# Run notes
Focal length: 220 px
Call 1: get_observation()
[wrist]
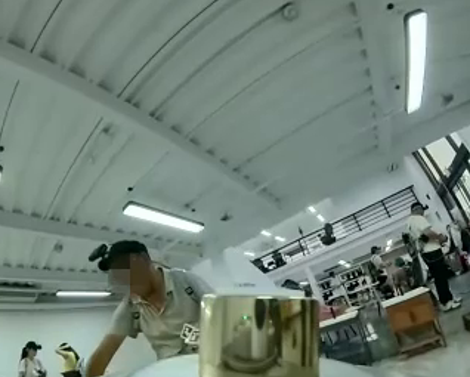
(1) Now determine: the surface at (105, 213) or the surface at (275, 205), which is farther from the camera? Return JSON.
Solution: {"answer": "surface at (275, 205)"}
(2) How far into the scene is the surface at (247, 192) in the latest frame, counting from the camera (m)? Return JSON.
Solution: {"answer_m": 2.95}
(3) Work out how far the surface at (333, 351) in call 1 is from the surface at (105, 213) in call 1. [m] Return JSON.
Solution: {"answer_m": 3.69}
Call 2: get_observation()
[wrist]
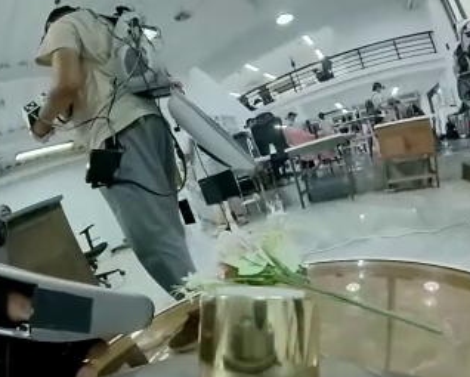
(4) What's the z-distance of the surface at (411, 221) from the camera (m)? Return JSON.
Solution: {"answer_m": 1.30}
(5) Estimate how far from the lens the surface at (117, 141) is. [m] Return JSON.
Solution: {"answer_m": 0.83}
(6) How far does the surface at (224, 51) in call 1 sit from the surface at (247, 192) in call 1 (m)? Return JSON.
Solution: {"answer_m": 1.71}
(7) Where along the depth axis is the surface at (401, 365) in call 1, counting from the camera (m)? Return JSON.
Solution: {"answer_m": 1.53}
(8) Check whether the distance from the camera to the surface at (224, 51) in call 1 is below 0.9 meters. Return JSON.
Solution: {"answer": false}
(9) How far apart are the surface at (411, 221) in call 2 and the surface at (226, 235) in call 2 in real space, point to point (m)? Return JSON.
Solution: {"answer_m": 1.60}
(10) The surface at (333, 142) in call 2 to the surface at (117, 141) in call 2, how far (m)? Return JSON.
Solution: {"answer_m": 2.25}
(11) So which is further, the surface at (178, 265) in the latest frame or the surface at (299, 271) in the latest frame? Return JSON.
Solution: {"answer": "surface at (178, 265) in the latest frame"}
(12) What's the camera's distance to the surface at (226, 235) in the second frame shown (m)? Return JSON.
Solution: {"answer_m": 0.30}
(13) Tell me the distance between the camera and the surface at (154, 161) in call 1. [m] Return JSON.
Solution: {"answer_m": 2.36}
